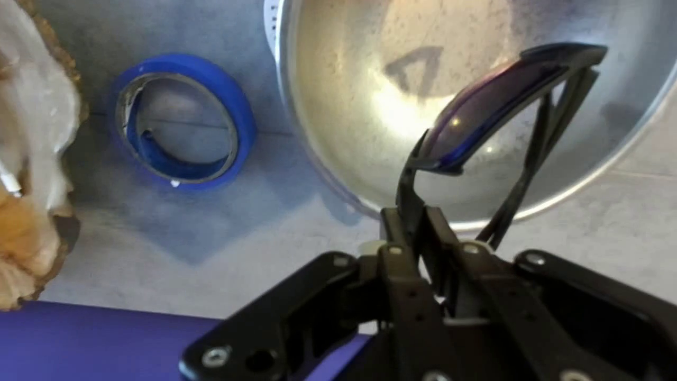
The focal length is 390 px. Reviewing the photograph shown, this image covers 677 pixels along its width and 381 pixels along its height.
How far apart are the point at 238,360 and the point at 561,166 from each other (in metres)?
0.237

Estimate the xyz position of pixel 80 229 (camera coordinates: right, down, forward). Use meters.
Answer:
(-0.238, 0.034, 0.355)

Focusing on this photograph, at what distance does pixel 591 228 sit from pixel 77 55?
0.415 m

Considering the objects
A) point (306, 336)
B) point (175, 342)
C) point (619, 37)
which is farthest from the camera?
point (175, 342)

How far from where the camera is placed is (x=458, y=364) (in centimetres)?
7.3

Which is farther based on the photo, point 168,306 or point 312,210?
point 168,306

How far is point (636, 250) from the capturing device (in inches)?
13.36

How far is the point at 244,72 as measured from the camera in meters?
0.267

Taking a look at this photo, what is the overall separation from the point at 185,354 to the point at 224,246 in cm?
28.5

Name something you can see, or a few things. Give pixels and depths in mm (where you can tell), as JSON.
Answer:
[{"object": "blue tape roll", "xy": [243, 119], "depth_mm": 265}, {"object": "dark glasses", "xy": [474, 119]}]

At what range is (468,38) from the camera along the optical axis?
0.806 ft

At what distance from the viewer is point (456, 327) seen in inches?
3.71

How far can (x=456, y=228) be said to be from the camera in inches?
9.31

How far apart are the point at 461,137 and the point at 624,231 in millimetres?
268

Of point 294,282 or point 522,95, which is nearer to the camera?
point 294,282

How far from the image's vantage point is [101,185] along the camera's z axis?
1.071ft

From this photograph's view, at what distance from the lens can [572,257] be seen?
1.143 feet

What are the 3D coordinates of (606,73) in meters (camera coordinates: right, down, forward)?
(0.160, -0.072, 0.234)
